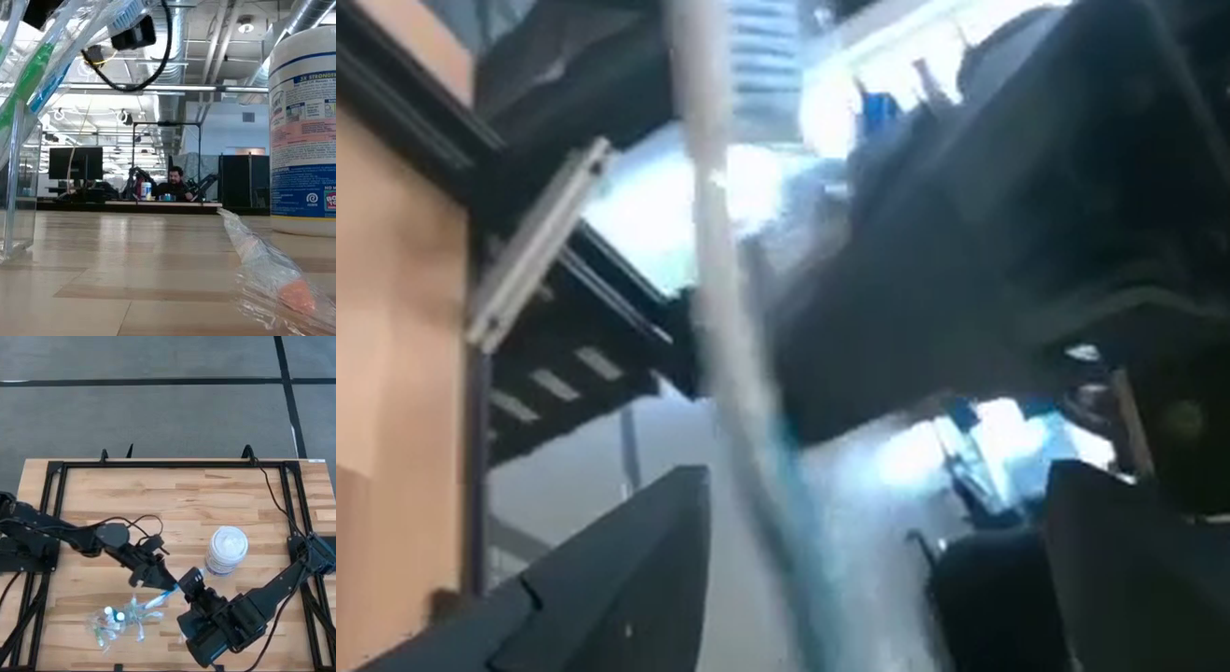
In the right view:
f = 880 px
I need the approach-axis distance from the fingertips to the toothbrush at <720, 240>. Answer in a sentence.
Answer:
The forward distance from the fingertips along the gripper's pointing direction to the toothbrush at <720, 240> is 19 millimeters.
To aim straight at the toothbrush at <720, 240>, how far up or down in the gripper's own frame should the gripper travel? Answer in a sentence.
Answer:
The up/down offset of the toothbrush at <720, 240> from the tool axis, in the tool frame, is 26 millimeters up.
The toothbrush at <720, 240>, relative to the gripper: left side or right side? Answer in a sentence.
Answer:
The toothbrush at <720, 240> lies to the gripper's left.
